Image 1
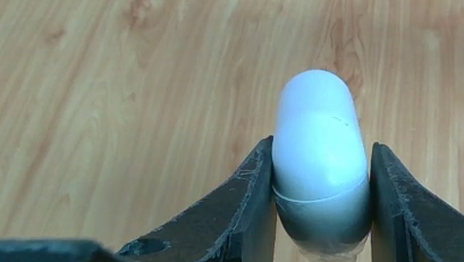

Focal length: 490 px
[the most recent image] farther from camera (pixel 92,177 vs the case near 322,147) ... pixel 92,177
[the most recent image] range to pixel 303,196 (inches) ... 4
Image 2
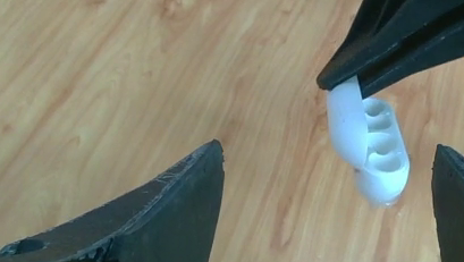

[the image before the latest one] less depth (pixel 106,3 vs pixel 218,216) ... pixel 218,216
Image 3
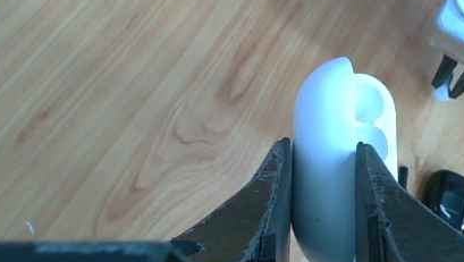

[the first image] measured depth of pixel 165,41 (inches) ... 17
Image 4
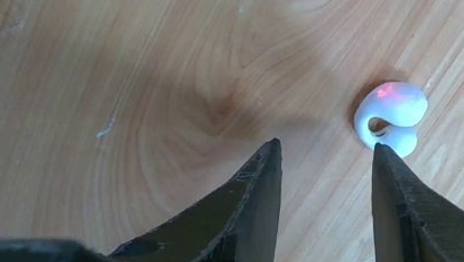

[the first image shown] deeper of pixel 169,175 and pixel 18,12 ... pixel 18,12
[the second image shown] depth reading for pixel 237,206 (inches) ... 18
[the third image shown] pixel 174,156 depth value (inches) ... 13
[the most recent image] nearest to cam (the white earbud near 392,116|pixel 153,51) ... pixel 153,51
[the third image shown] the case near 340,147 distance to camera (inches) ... 5
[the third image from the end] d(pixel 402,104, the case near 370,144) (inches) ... 13
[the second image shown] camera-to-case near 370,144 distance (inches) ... 9
